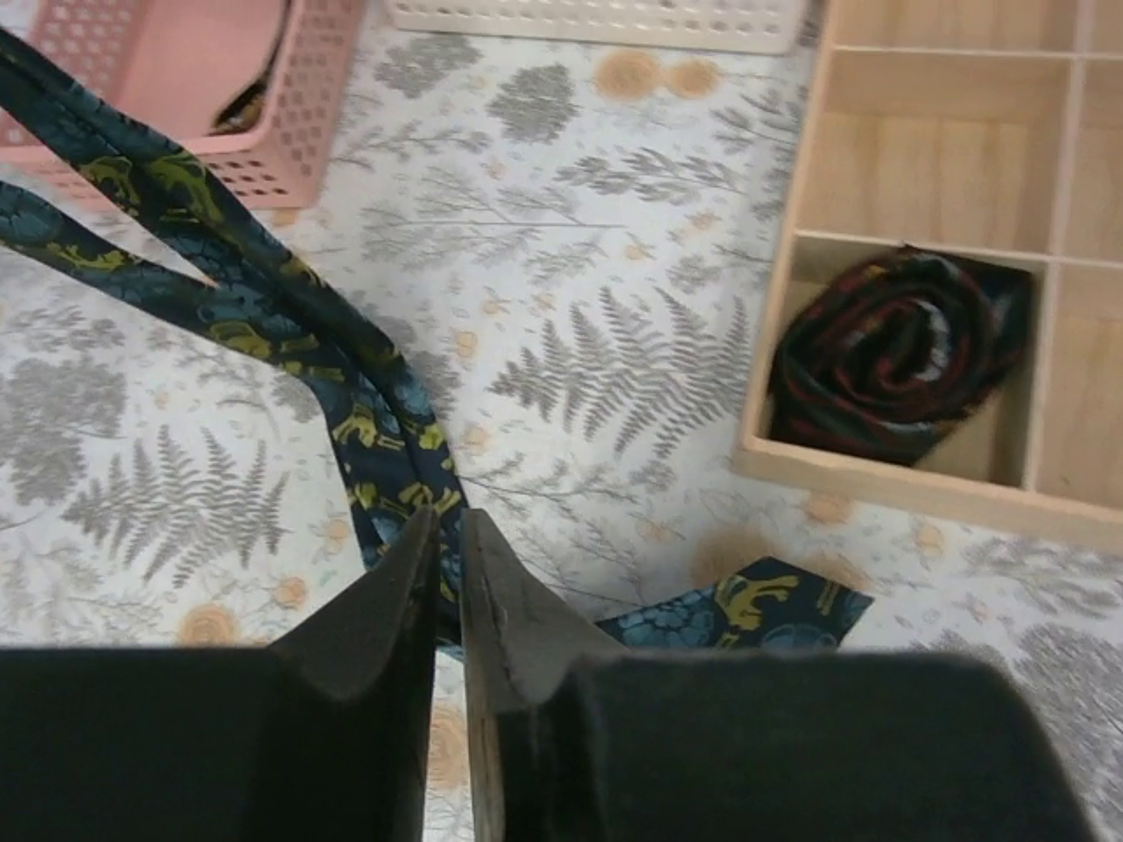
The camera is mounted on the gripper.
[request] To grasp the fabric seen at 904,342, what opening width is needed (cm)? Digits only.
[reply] 9.3
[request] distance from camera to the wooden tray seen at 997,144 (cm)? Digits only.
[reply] 39.8
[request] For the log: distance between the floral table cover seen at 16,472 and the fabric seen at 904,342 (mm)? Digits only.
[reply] 520
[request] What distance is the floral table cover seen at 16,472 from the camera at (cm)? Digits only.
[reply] 50.4
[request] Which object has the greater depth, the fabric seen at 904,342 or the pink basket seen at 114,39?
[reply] pink basket
